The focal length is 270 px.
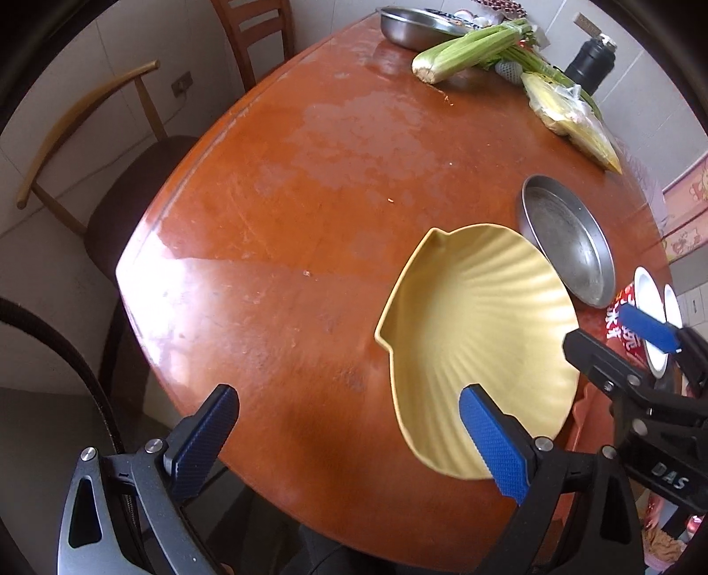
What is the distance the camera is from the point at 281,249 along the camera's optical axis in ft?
0.522

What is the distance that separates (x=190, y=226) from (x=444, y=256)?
168mm

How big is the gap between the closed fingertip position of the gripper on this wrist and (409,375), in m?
0.031

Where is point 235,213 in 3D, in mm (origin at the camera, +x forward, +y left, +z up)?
(163, 78, 64)

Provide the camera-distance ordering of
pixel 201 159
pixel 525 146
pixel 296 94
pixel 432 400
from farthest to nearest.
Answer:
1. pixel 525 146
2. pixel 296 94
3. pixel 201 159
4. pixel 432 400

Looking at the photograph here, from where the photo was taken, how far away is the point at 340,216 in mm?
170

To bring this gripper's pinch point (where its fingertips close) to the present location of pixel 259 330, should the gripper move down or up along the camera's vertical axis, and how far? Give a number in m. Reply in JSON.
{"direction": "up", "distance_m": 0.023}

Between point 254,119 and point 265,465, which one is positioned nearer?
point 265,465

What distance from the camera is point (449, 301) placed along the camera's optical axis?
0.156 metres

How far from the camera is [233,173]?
172mm

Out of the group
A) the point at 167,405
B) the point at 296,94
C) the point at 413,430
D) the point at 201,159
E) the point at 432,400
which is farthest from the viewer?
the point at 167,405

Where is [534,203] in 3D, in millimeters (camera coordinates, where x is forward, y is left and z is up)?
(200, -173, 100)

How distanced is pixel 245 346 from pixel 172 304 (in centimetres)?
5.7

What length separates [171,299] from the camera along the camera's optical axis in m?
0.142

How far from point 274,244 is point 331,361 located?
79 millimetres

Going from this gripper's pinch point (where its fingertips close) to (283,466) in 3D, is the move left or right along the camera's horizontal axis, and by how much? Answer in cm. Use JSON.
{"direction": "left", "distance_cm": 3.6}

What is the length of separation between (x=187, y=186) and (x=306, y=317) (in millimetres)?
142

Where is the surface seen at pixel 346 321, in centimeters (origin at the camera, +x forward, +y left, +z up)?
(15.2, 0.3, -0.7)

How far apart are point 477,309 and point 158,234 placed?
0.223 metres

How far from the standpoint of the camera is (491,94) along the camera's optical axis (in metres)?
0.270

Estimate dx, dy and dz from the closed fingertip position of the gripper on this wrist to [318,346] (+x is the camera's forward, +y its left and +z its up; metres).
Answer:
(0.016, 0.017, 0.014)

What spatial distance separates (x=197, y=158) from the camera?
0.174 meters

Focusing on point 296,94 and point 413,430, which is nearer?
point 413,430

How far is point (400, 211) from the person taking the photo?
177 mm

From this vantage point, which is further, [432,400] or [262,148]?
[262,148]

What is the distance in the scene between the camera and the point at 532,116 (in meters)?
0.274

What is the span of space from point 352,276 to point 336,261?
1.4cm
